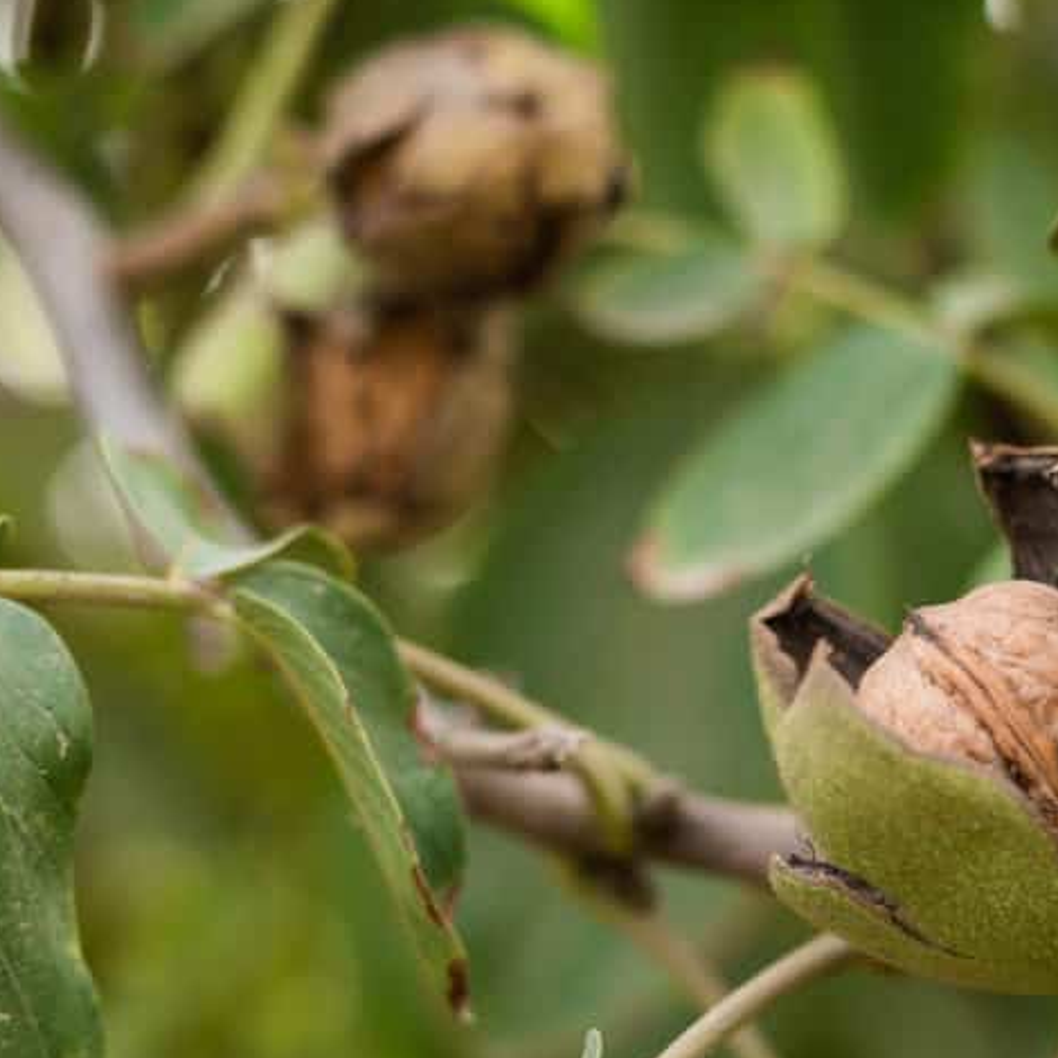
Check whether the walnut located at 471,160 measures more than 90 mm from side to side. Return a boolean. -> false
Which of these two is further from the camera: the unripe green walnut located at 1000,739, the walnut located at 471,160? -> the walnut
